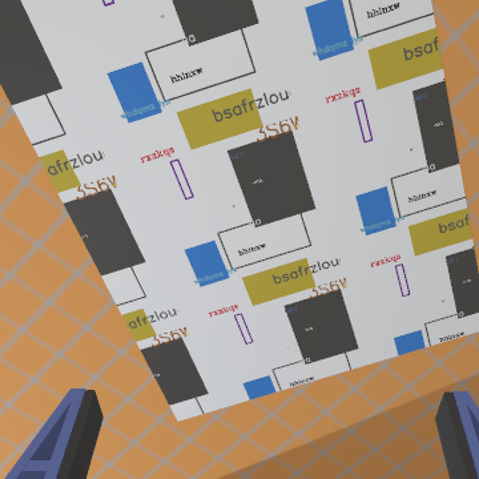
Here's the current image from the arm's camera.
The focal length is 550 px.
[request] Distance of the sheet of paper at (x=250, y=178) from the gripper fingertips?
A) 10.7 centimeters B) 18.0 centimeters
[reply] B)
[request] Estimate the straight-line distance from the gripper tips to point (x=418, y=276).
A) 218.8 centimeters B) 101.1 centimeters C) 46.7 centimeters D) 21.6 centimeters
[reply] D)
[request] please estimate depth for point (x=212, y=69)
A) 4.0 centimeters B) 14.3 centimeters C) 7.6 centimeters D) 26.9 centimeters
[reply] D)
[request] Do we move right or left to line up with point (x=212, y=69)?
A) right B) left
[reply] B)
